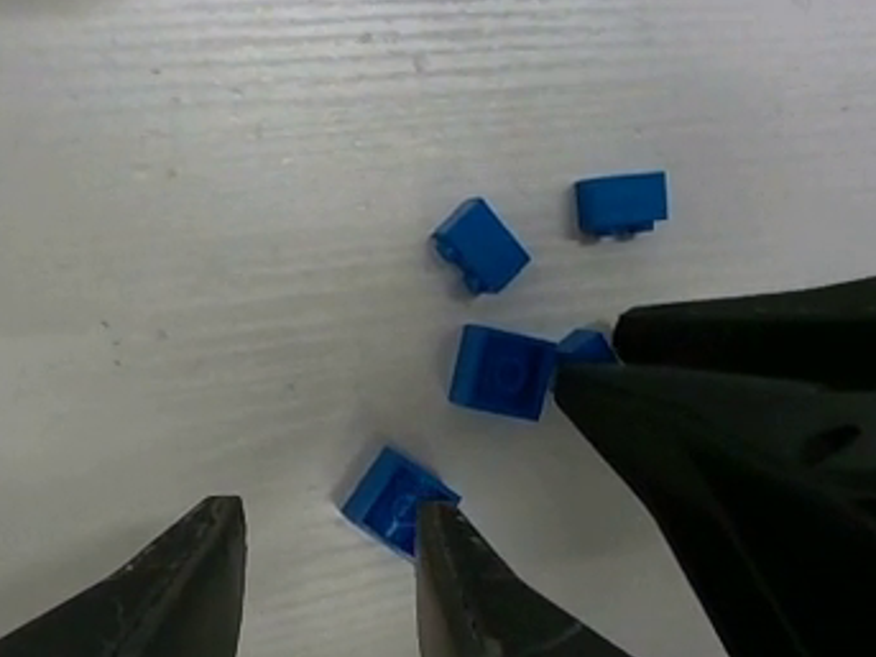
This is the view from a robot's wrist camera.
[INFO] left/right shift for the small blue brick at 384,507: 0.6 centimeters right
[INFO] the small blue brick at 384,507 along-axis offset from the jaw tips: 2.2 centimeters
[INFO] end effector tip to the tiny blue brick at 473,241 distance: 6.4 centimeters
